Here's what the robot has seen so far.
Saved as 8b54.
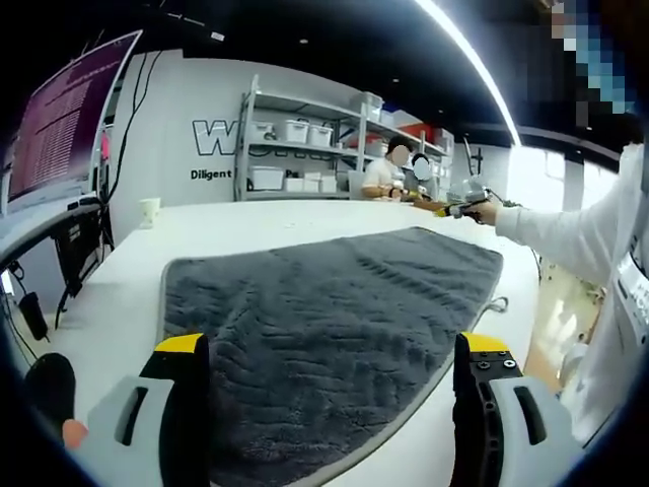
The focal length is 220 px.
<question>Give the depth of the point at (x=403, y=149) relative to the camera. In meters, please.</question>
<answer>Approx. 1.81 meters</answer>
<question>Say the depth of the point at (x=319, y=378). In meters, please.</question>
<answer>Approx. 0.13 meters</answer>
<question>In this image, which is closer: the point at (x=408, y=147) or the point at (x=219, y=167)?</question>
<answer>The point at (x=408, y=147)</answer>
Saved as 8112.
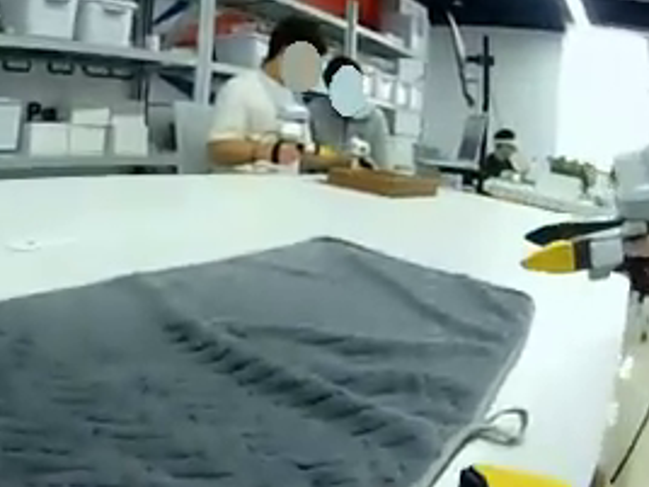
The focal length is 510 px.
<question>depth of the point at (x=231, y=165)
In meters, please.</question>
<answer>Approx. 1.90 meters</answer>
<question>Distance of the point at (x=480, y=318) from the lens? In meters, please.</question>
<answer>Approx. 0.50 meters</answer>
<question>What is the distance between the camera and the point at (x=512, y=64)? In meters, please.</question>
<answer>Approx. 6.39 meters</answer>
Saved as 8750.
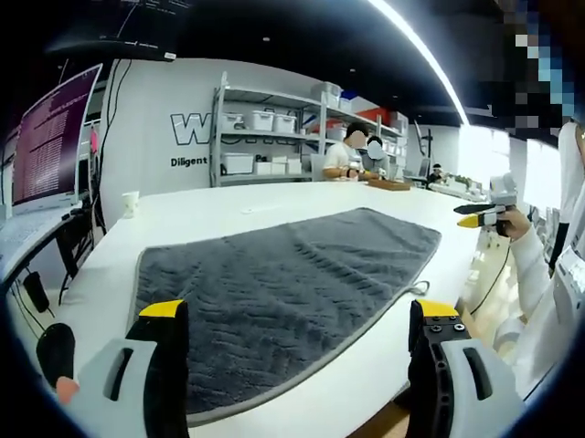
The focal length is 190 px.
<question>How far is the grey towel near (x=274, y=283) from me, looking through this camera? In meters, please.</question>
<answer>Approx. 0.26 meters</answer>
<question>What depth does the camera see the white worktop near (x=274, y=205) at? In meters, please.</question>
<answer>Approx. 0.71 meters</answer>
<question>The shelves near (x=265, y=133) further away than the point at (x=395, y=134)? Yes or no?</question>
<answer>No</answer>
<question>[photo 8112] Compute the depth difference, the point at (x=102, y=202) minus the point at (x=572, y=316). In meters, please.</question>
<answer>Approx. 0.29 meters</answer>
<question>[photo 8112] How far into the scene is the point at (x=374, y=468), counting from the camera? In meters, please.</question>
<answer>Approx. 0.24 meters</answer>
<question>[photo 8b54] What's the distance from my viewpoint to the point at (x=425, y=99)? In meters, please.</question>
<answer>Approx. 3.22 meters</answer>
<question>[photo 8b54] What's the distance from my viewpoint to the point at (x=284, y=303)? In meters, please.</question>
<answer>Approx. 0.22 meters</answer>
